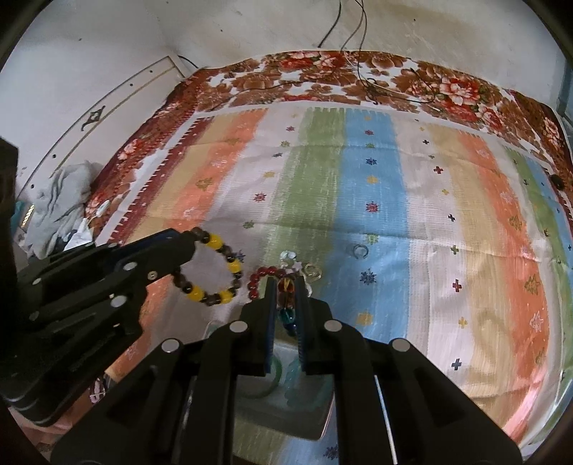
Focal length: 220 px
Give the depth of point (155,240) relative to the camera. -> About 12.1 cm.
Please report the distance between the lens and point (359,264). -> The camera is 28.6 cm from point (359,264).
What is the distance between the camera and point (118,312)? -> Maybe 6.1 cm.
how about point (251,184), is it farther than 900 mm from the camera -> No.
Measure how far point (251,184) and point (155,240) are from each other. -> Straight line: 29.7 cm.
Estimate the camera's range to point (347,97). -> Close to 55.7 cm.
